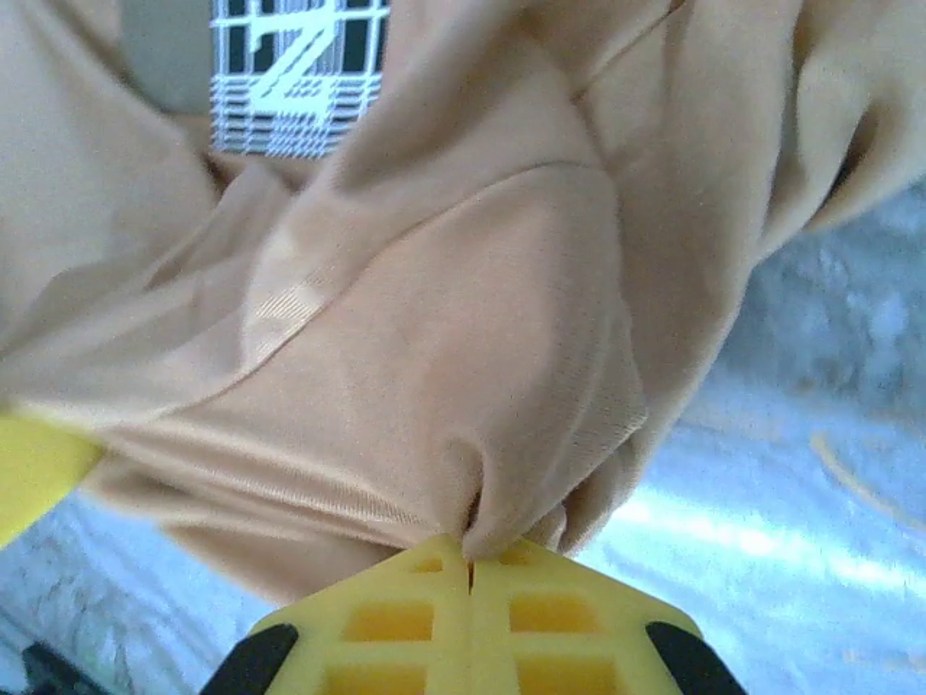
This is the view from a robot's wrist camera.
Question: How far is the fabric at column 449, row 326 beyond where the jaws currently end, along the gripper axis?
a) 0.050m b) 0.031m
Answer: b

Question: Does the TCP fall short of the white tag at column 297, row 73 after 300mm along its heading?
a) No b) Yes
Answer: a

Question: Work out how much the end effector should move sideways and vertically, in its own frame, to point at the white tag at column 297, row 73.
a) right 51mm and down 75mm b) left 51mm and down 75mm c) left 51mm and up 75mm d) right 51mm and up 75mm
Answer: c

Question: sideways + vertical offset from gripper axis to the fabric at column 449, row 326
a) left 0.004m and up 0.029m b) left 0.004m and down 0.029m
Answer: a

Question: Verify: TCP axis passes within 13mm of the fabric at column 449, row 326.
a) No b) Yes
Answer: a

